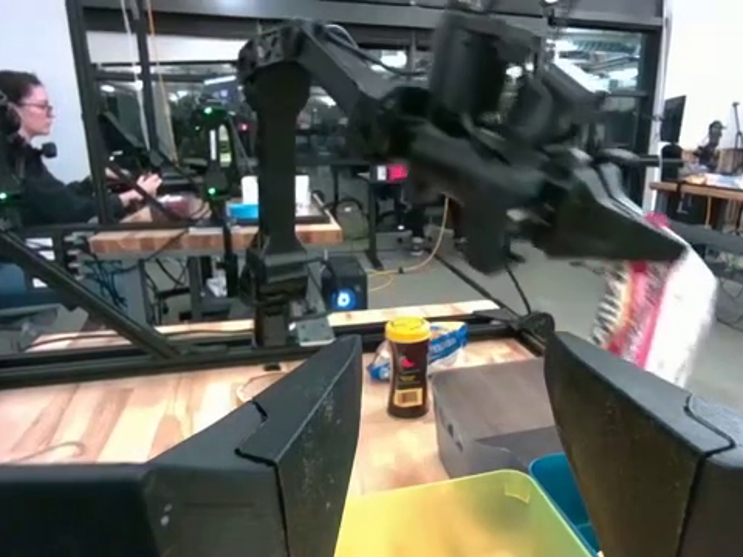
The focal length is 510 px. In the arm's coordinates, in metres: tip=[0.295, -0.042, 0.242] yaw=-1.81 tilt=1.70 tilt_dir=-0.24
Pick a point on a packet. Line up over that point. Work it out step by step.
Packet: at (652, 314)
Where the gripper would land: below the image
Gap right in the image ≈ 0.127 m
Gap up in the image ≈ 0.184 m
Image right, in the arm's axes = (cos(yaw), sin(yaw)) = (cos(-1.81), sin(-1.81)) = (-0.237, -0.972)
Image up, in the arm's axes = (-sin(yaw), cos(yaw)) = (0.972, -0.237)
Move = gap right * image right + gap up * image up = 0.127 * (-0.237, -0.972) + 0.184 * (0.972, -0.237) = (0.149, -0.167) m
Goal = tip + move = (0.295, -0.042) + (0.149, -0.167) = (0.444, -0.209) m
Distance to move = sqrt(0.149^2 + (-0.167)^2) = 0.224 m
Lined up already (within 0.02 m)? 0.224 >= 0.02, so no
